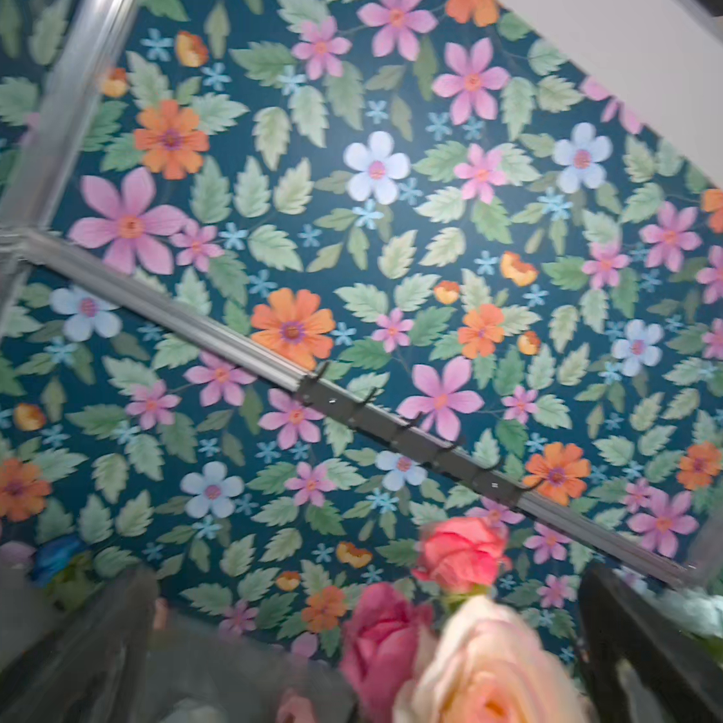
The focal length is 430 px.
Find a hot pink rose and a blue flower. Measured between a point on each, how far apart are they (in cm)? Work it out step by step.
Hot pink rose: at (387, 633), depth ≈ 18.9 cm
Blue flower: at (439, 128), depth ≈ 59.8 cm
Gap across the image ≈ 40.3 cm
Depth gap = 59.8 - 18.9 = 40.9 cm
Straight-line distance = sqrt(gap across the image^2 + depth gap^2) = sqrt(40.3^2 + 40.9^2) = 57.4 cm
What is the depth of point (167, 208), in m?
0.572
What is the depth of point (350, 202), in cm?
60.1
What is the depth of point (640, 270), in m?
0.689
